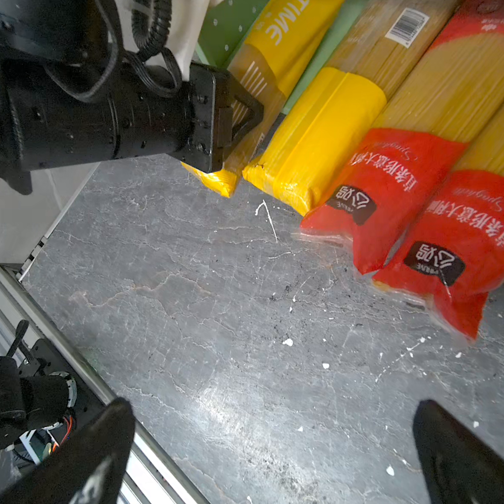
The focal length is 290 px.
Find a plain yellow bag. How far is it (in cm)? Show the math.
Location: (342, 101)
Edge pixels: (326, 65), (383, 107)
Size in pixels = √((383 - 326)² + (107 - 65)²) = 71 px
True size ≈ 6.7 cm
Distance from the camera = focal length · true size / size in pixels = 290 · 6.7 / 71 = 27.4 cm
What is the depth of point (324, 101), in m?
0.261
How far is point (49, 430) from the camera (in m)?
0.403
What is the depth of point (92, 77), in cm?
14.6
